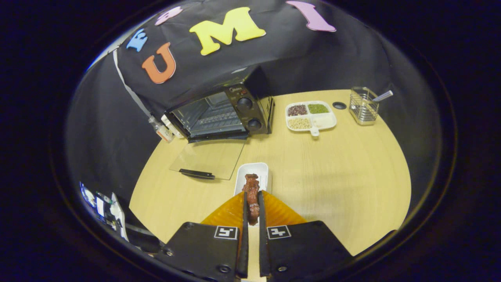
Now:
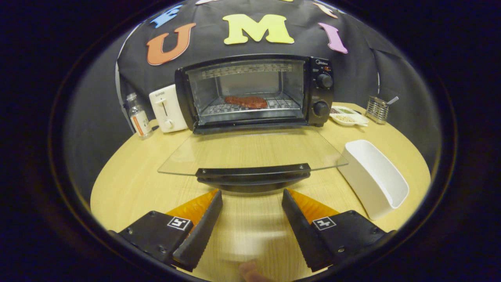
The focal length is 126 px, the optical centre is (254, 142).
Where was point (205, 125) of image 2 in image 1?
[194, 137]
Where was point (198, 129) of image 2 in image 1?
[190, 140]
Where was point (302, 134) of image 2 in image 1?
[247, 143]
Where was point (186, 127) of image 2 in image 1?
hidden
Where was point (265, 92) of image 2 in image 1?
hidden
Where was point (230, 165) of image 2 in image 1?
[200, 164]
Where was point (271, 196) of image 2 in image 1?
[208, 183]
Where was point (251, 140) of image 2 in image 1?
[215, 148]
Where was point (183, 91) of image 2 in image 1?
[174, 122]
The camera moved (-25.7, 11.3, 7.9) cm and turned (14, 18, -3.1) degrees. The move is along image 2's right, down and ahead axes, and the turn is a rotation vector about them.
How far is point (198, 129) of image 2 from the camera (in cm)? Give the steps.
Same point in image 1: (190, 140)
Lens distortion: too large to triangulate
Depth by eye ~ 28.4 cm
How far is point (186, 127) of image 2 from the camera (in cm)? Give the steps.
Same point in image 1: hidden, so can't triangulate
Depth by eye ~ 35.1 cm
